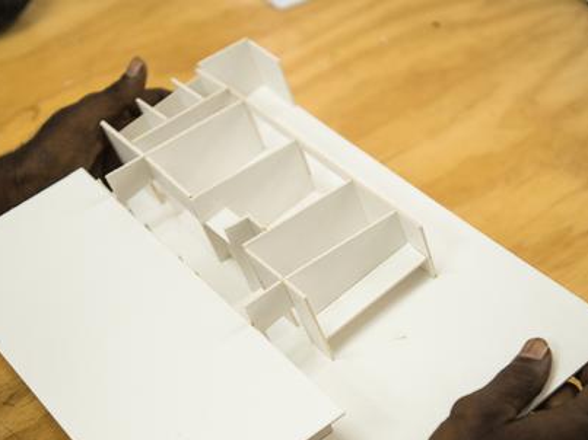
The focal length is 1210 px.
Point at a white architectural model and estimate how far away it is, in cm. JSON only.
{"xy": [269, 198], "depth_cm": 76.2}
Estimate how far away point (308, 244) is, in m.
0.722
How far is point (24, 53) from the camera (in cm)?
100.1
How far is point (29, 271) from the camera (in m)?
0.739
